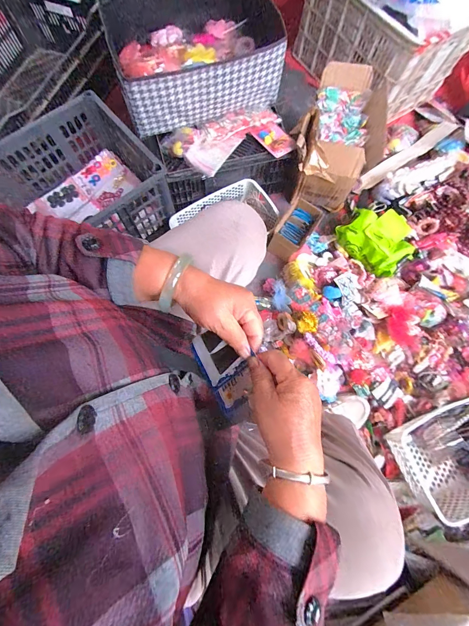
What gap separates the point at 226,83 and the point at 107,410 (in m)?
0.79

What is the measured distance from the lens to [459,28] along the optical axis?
2.526 feet

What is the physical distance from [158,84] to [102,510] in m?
0.78

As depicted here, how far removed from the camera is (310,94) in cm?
111.3

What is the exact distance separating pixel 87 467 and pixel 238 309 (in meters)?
0.19

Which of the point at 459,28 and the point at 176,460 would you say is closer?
the point at 176,460

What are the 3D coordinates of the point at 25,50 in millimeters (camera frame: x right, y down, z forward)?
(-908, -1145, 1114)

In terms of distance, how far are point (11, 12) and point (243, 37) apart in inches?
42.60

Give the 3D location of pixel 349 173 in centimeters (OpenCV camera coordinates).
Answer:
(31.1, -38.5, 77.7)

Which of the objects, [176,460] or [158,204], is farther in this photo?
[158,204]

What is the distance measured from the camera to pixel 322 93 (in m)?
0.80

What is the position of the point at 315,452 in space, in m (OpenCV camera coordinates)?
(0.072, 0.123, 0.285)

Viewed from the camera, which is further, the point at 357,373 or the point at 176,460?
the point at 357,373

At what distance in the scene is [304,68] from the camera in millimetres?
1089

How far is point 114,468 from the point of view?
0.20 metres

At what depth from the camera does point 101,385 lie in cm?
23.1

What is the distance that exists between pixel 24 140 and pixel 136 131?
29.3 centimetres

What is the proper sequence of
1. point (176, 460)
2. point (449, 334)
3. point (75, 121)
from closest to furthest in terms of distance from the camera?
point (176, 460) → point (75, 121) → point (449, 334)

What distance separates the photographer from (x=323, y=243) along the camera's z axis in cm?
90.3

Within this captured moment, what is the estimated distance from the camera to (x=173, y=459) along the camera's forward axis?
22.8cm

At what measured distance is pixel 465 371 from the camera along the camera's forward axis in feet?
2.82

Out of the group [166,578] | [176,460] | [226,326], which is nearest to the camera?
[166,578]

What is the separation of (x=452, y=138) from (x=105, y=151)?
1.10m
